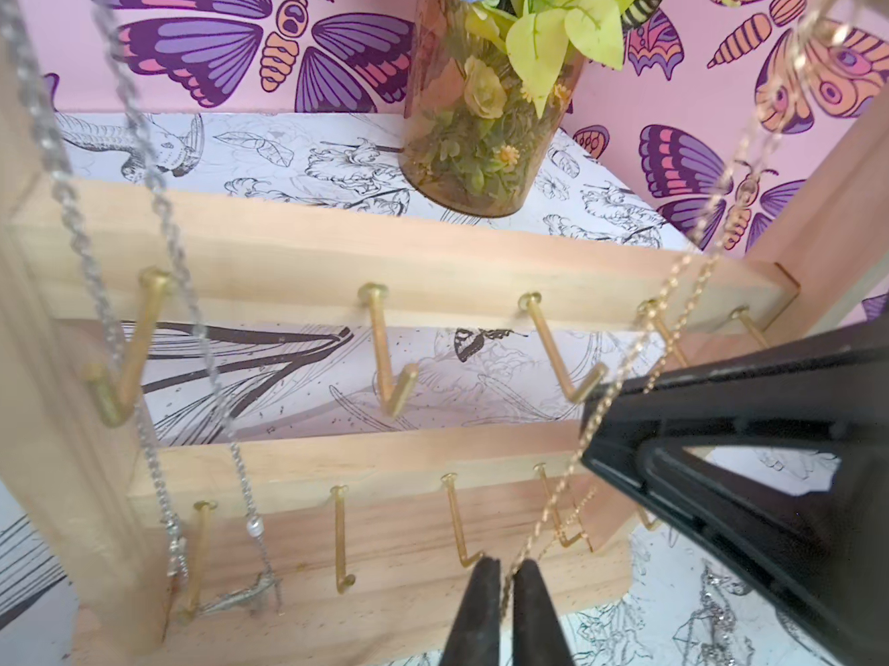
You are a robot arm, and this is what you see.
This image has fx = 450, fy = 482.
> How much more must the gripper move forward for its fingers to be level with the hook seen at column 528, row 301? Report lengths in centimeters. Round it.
4 centimeters.
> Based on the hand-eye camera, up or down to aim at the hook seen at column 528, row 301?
Up.
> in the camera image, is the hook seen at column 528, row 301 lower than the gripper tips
No.
